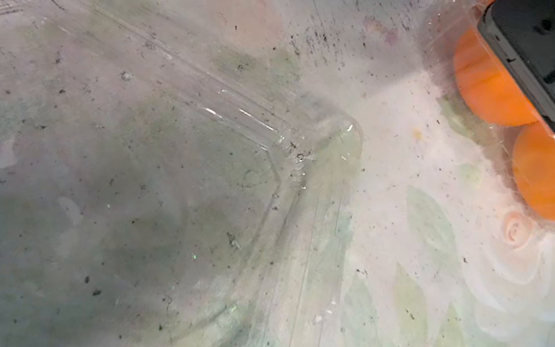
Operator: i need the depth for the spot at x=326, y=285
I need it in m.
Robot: 0.233 m
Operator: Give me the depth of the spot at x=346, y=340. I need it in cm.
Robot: 23.2 cm
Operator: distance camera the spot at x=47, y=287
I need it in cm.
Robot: 19.1 cm
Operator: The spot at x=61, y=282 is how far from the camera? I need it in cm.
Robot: 19.2 cm
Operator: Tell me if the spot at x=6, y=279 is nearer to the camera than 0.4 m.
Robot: yes
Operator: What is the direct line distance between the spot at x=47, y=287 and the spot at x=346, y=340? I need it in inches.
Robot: 5.4 in
